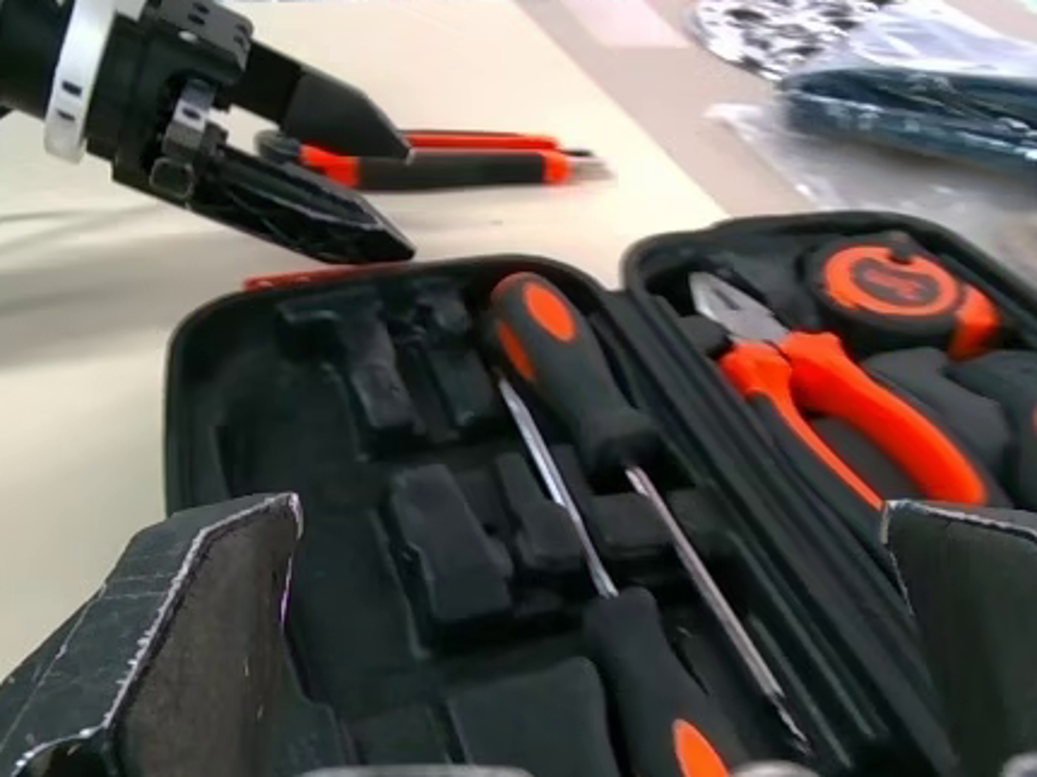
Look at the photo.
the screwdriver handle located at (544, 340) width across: 1.0 inches
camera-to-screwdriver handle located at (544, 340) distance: 11.5 inches
